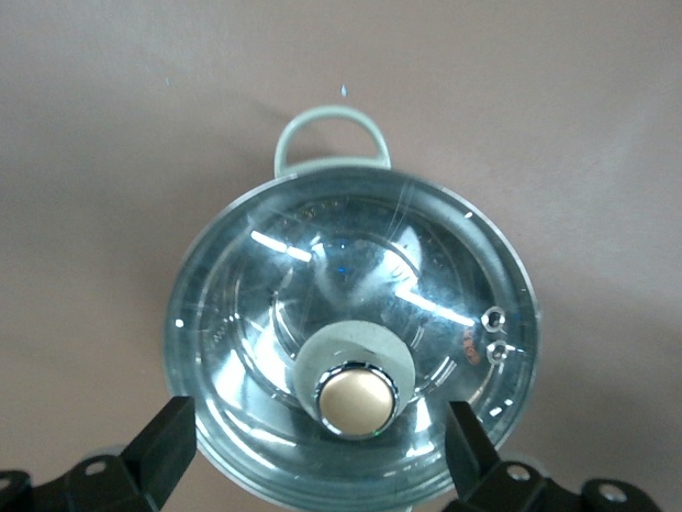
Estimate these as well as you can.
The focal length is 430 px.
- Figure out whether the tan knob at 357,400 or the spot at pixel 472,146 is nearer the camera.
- the tan knob at 357,400
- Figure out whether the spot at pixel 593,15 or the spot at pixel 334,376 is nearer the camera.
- the spot at pixel 334,376
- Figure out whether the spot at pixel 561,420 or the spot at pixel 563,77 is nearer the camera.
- the spot at pixel 563,77
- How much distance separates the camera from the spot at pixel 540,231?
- 15.4 inches
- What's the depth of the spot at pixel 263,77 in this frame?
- 14.4 inches
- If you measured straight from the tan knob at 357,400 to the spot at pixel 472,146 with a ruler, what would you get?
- 10.1 inches
